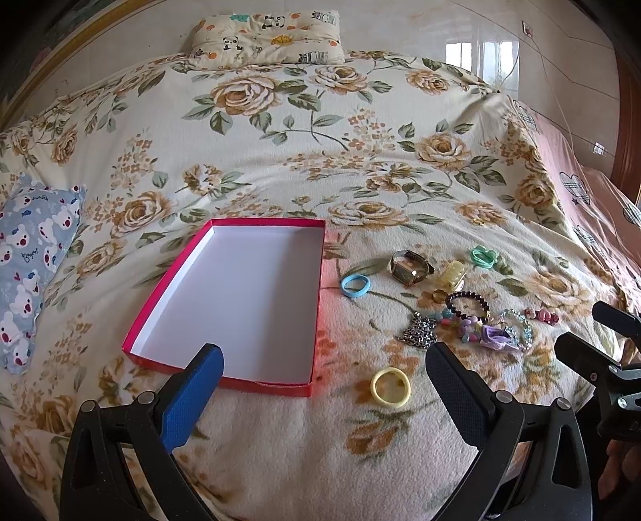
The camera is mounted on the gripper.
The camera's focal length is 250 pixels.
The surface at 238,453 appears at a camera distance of 16.5 cm.
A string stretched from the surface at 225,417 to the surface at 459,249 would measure 40.5 cm.
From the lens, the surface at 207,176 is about 52.8 cm away.
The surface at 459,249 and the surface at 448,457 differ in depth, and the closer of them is the surface at 448,457.
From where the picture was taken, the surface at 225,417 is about 19.1 cm away.
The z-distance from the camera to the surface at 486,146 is 58.7 cm.
